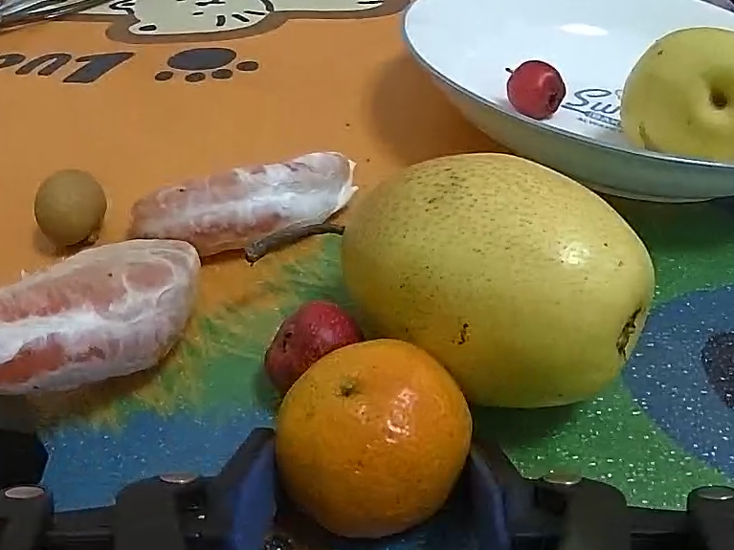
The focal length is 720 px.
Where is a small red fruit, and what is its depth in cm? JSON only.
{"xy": [534, 85], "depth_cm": 28.1}
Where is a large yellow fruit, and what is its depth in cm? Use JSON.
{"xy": [491, 262], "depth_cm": 14.9}
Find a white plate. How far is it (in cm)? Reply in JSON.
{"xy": [470, 29], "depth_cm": 32.5}
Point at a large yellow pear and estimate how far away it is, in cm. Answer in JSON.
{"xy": [709, 90], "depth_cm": 21.1}
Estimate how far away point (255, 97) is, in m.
0.322
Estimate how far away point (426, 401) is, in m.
0.130
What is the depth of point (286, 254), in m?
0.232
